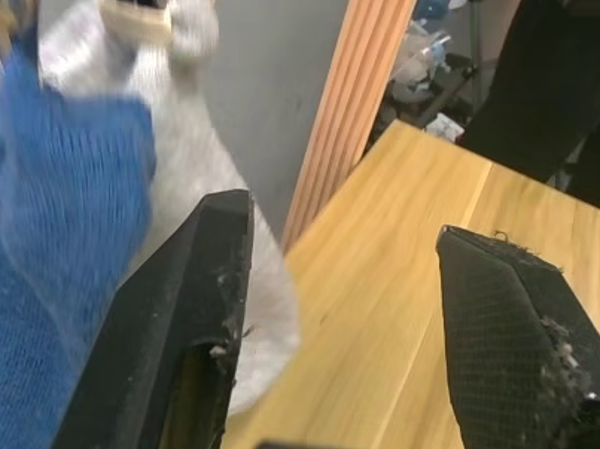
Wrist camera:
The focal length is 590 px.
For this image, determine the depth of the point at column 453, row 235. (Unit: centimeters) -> 9.6 cm
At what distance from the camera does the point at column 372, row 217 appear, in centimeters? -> 39.4 cm
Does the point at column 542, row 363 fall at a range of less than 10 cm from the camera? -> yes
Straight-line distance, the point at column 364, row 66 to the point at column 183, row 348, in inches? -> 15.9 in
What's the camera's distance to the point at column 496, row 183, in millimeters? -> 456 mm
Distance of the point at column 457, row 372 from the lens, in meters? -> 0.088 m
